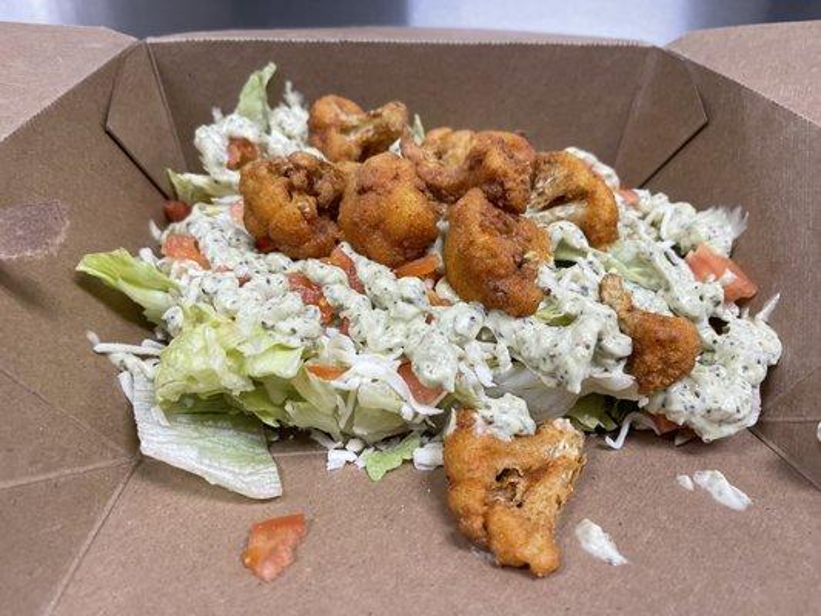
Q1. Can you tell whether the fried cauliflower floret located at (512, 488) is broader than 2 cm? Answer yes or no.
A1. Yes

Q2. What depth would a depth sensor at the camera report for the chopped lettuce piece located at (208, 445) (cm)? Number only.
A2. 32.5

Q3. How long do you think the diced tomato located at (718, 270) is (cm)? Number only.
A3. 2.2

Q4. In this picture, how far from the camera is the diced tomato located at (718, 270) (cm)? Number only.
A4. 35.6

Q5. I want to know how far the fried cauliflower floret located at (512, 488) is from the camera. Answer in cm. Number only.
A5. 30.9

